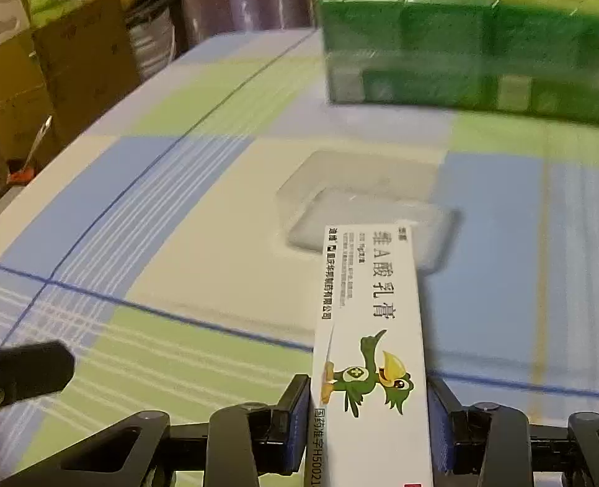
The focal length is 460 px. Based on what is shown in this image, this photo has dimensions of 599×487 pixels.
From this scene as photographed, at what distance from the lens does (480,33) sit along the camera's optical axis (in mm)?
291

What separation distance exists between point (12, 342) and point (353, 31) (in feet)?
1.027

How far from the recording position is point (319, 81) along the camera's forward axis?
417 mm

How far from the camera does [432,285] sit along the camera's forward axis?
8.47 inches

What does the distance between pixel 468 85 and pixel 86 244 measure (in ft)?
0.968

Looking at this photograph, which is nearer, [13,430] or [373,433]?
[373,433]

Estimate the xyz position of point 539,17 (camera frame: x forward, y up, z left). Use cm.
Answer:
(26.7, 16.3, -16.1)

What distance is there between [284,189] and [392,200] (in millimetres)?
69

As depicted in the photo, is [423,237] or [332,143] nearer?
[423,237]

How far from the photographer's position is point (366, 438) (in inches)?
4.75

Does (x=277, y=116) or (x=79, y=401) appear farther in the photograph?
(x=277, y=116)

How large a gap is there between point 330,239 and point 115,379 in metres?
0.123

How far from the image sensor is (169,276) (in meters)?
0.252

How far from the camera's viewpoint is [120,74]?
1.158 meters

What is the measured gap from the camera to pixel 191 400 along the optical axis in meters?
0.191

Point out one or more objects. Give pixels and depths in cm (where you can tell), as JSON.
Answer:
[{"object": "clear plastic container", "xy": [369, 203]}, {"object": "white ointment box", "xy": [372, 343], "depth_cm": 14.5}]

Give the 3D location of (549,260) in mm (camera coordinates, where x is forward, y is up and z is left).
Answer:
(213, -7, -126)

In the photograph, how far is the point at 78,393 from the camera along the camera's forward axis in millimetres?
202
